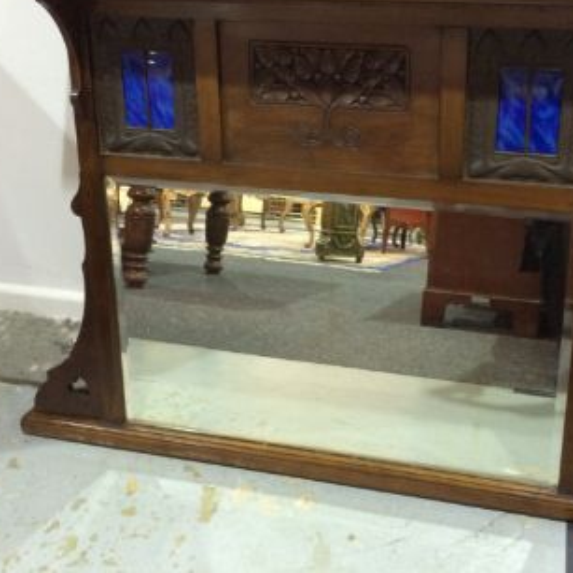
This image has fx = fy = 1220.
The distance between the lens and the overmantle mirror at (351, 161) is 7.2 ft.
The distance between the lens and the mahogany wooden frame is 6.9 ft.
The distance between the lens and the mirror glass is 8.1 ft.
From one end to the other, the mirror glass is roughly 3.0 ft.
